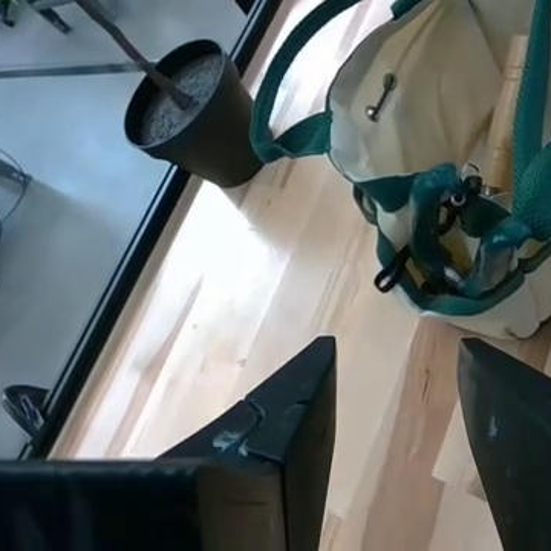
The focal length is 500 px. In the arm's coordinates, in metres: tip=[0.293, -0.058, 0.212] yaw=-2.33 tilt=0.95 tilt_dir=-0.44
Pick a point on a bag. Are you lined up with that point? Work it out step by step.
Bag: pixel (456, 276)
Going straight down, the gripper lands at: (522, 492)
Gap right in the image ≈ -0.001 m
Gap up in the image ≈ 0.079 m
Image right, in the arm's axes = (cos(yaw), sin(yaw)) = (cos(-2.33), sin(-2.33)) = (-0.688, -0.725)
Image up, in the arm's axes = (-sin(yaw), cos(yaw)) = (0.725, -0.688)
Move = gap right × image right + gap up × image up = -0.001 × (-0.688, -0.725) + 0.079 × (0.725, -0.688) = (0.058, -0.054) m
Goal = tip + move = (0.293, -0.058) + (0.058, -0.054) = (0.351, -0.112) m
Distance to move = √(0.058² + (-0.054)²) = 0.079 m
Lined up (within 0.02 m)? 0.079 ≥ 0.02, so no
